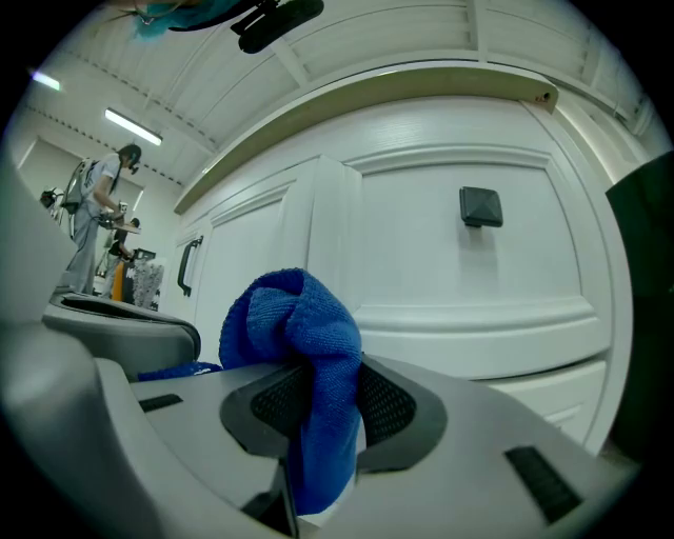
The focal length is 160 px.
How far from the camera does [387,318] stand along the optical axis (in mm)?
107

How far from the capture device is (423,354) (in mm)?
91

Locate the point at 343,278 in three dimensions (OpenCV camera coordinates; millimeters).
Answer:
(6, 3, 126)

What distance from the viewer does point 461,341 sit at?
8.3 cm

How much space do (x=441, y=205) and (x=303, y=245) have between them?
0.13m

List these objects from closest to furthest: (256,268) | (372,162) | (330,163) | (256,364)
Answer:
1. (256,364)
2. (372,162)
3. (330,163)
4. (256,268)

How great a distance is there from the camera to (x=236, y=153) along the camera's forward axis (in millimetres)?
247

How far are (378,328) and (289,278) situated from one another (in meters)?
0.07

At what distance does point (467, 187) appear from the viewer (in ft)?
0.28

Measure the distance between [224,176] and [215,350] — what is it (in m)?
0.38

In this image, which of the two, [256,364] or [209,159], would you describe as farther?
[209,159]

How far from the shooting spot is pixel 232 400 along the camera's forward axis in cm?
3.8

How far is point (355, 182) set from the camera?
0.460 ft

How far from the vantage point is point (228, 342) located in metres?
0.09

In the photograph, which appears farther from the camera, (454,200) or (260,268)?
(260,268)

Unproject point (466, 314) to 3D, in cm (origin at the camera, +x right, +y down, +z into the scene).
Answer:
(8.7, 2.6, 8.7)

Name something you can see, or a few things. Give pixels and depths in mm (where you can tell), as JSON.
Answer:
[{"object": "person", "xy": [99, 210]}, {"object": "cloth", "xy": [299, 338], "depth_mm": 74}, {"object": "cabinet", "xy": [421, 263], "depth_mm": 109}, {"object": "knob", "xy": [481, 207]}]

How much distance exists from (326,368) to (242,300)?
0.07 m
